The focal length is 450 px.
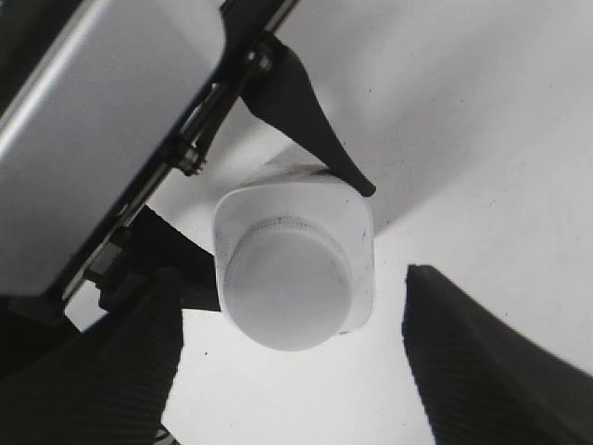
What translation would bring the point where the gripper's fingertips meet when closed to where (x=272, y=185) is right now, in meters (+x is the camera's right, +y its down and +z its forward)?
(-0.008, -0.032, 0.039)

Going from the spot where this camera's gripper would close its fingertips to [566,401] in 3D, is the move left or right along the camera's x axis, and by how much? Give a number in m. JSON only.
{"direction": "right", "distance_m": 0.039}

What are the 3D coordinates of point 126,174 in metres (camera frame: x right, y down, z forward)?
(-0.031, -0.006, 0.083)

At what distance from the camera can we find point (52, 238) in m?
0.08

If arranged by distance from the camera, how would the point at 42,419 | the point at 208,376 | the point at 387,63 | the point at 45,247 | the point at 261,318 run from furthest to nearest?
the point at 208,376
the point at 387,63
the point at 261,318
the point at 45,247
the point at 42,419

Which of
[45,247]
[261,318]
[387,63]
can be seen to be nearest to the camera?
[45,247]

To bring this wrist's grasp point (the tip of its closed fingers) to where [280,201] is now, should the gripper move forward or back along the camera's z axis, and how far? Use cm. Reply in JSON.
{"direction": "forward", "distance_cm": 3.5}

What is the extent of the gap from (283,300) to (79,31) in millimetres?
92

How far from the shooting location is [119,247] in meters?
0.17

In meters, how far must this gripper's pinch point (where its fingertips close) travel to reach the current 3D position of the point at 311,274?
0.01

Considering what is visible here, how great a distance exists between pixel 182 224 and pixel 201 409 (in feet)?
0.38

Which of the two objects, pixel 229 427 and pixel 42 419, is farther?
pixel 229 427

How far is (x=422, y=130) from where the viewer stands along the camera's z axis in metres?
0.24

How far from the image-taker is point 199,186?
0.26m

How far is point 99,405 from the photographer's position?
73mm

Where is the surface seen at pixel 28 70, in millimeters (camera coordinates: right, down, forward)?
(-40, -20, 68)

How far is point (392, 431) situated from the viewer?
272mm

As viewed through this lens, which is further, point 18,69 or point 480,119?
point 480,119

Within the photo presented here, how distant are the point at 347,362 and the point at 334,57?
172mm

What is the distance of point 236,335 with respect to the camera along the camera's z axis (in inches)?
10.69

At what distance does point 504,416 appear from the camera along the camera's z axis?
0.07 meters

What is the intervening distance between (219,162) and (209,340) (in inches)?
4.22

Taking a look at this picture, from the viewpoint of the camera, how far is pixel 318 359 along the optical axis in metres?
0.27

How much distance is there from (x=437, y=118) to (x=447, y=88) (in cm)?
1.6

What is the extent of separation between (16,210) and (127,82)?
2.8 centimetres

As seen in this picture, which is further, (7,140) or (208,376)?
(208,376)

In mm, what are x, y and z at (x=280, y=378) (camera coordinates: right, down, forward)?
(-11, 104, 273)
